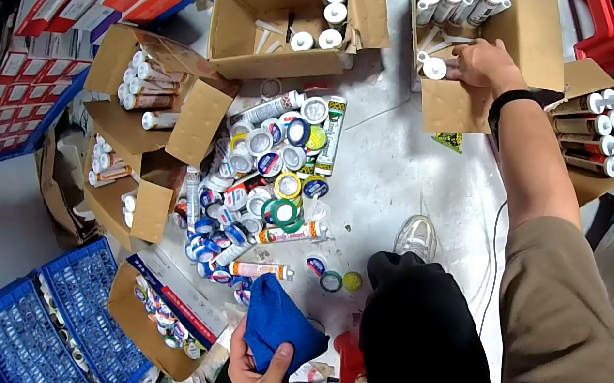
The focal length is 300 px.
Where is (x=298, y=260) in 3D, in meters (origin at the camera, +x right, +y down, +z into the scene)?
(-0.028, 0.208, 0.894)

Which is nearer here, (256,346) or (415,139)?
(256,346)

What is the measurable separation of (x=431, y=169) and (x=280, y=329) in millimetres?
604

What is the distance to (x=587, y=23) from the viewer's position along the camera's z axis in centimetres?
49.2

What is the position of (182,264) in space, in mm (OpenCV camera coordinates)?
(-486, 262, 1045)

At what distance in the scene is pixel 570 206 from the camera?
0.208m

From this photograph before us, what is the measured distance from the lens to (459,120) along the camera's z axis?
500 millimetres

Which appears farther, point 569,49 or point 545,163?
point 569,49

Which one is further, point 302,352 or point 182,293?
point 182,293

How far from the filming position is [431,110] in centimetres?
50.6

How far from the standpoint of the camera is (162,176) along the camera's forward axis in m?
0.853

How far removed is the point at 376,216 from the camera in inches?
31.51

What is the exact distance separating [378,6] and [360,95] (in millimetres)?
259

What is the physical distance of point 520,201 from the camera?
262 mm

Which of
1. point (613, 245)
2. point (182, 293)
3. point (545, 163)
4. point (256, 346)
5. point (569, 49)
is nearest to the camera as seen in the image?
point (545, 163)

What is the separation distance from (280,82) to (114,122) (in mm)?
504

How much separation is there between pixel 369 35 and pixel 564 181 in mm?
481

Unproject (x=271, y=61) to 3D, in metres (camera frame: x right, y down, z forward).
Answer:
(-0.086, -0.275, 0.591)

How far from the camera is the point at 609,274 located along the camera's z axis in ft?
1.456

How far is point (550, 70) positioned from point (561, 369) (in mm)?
537

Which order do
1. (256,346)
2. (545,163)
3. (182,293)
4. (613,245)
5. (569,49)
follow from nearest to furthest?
(545,163) < (256,346) < (613,245) < (569,49) < (182,293)

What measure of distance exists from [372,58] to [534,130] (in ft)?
1.779

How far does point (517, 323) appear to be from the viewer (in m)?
0.185
